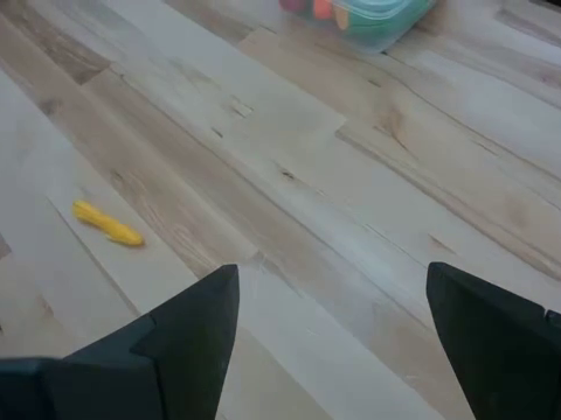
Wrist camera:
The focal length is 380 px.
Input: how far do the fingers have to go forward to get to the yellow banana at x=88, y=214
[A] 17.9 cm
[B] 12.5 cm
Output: A
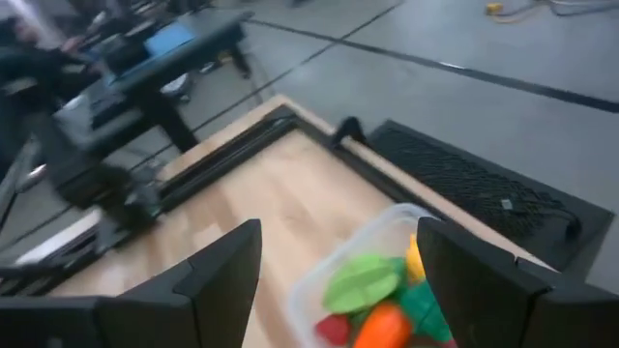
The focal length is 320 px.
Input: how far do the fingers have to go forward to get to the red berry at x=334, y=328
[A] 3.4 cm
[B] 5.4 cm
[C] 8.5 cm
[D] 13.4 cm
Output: D
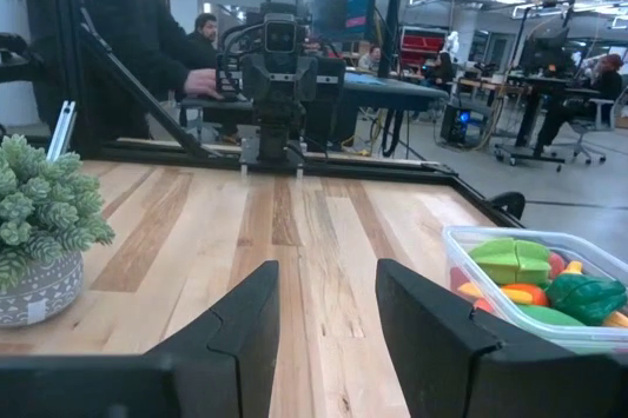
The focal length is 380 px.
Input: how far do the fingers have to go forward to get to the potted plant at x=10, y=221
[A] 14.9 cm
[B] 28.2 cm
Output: A
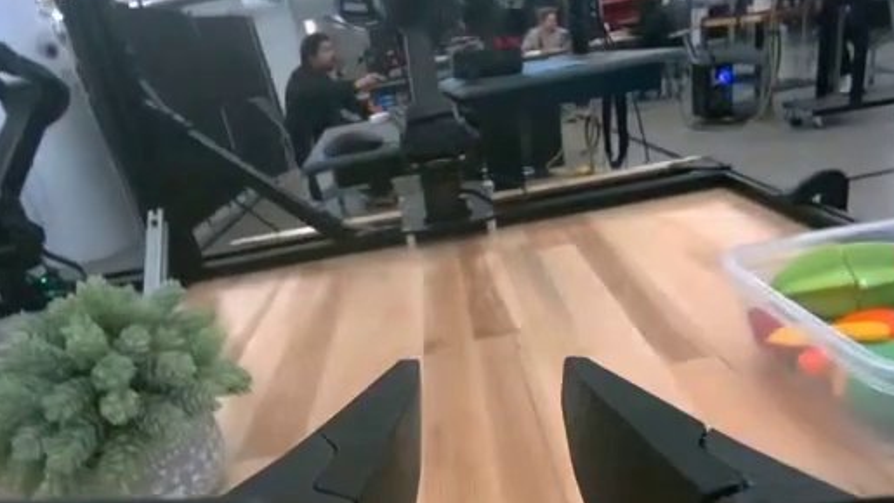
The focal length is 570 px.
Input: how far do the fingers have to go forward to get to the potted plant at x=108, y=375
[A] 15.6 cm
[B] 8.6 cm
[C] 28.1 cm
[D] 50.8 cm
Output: A
